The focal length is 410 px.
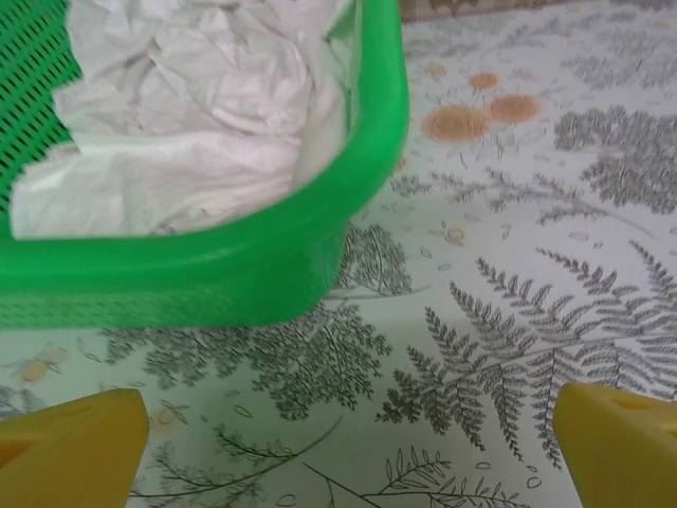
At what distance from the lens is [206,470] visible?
0.516 feet

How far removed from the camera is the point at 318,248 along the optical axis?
0.147 metres

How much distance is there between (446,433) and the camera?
15.4cm

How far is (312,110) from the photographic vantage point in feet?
0.687

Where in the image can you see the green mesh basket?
[350,179]

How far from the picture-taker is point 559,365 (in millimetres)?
163

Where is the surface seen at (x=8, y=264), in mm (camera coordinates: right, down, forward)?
(-85, 2, 105)

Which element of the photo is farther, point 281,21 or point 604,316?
point 281,21

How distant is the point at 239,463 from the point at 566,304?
0.496ft

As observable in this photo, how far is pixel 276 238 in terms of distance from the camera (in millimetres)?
99

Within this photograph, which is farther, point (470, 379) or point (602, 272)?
point (602, 272)

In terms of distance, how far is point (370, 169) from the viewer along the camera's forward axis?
0.111m

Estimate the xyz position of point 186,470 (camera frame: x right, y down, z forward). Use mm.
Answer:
(-60, 84, 158)

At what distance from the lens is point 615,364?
6.33 inches

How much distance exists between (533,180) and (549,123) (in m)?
0.055

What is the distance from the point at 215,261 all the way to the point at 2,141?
0.244m

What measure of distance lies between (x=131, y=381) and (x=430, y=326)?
13.6cm

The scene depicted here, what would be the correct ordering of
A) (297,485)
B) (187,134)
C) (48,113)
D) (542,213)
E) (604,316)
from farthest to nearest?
(48,113)
(187,134)
(542,213)
(604,316)
(297,485)
